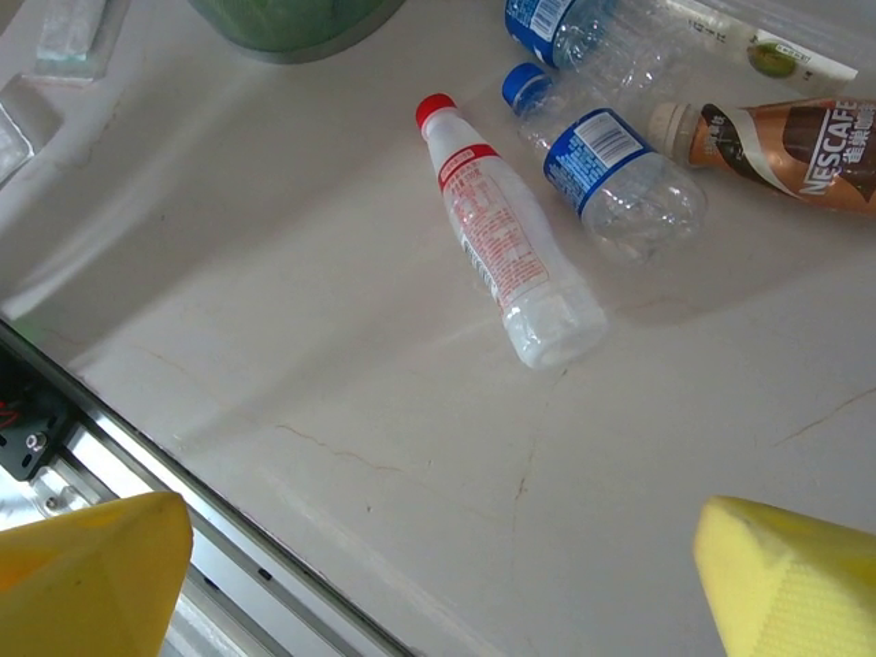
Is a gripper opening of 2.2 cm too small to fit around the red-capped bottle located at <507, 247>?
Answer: yes
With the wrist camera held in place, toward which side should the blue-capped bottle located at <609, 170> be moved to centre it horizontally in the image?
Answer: left
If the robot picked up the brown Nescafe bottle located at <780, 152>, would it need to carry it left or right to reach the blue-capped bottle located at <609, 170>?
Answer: left
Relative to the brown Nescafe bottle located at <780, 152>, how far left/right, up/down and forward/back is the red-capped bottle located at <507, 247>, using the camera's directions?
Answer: left 14.8 cm, down 5.0 cm, forward 1.5 cm
